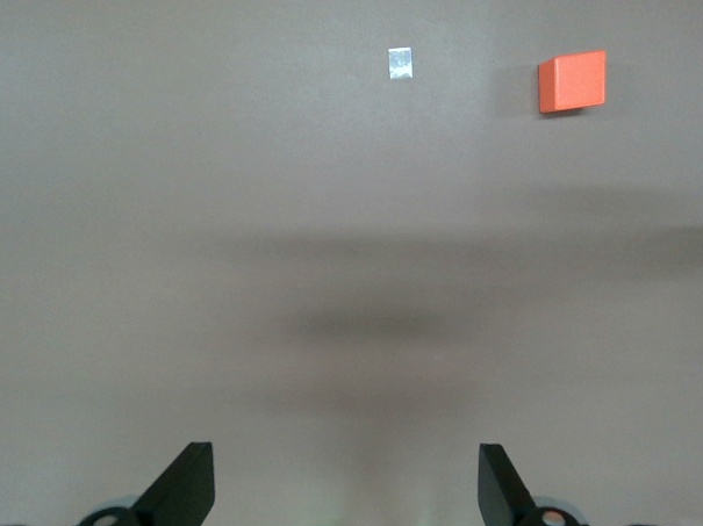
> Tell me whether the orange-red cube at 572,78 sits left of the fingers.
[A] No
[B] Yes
A
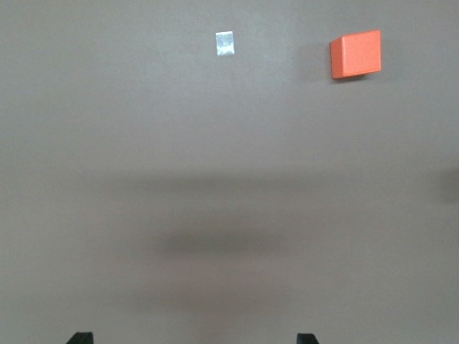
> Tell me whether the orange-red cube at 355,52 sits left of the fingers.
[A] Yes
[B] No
B
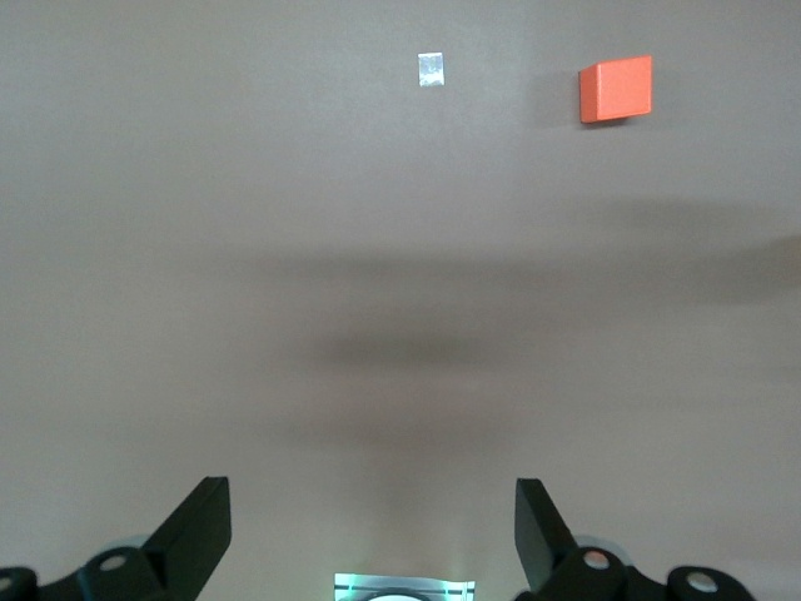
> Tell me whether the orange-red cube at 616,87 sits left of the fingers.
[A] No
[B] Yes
A
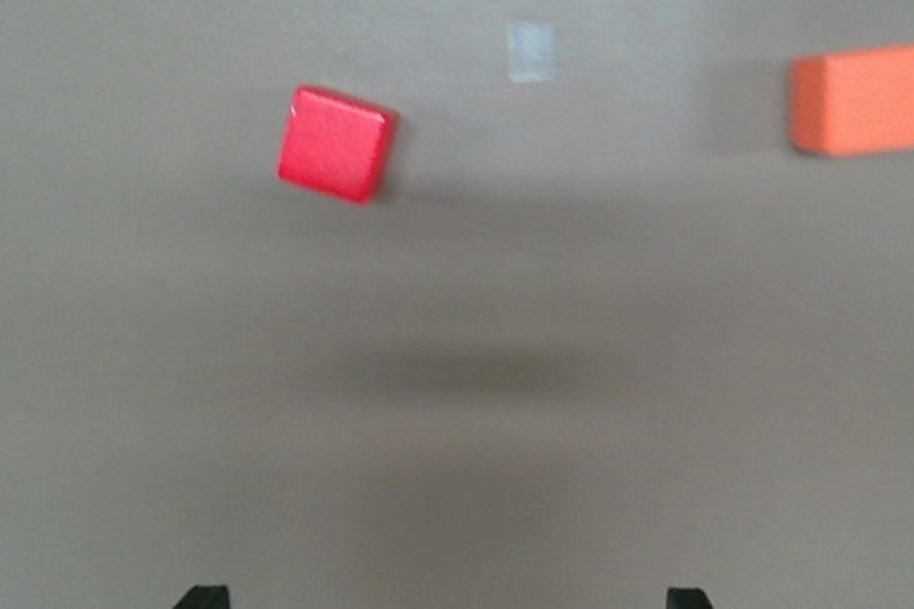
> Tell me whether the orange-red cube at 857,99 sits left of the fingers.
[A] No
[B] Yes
A
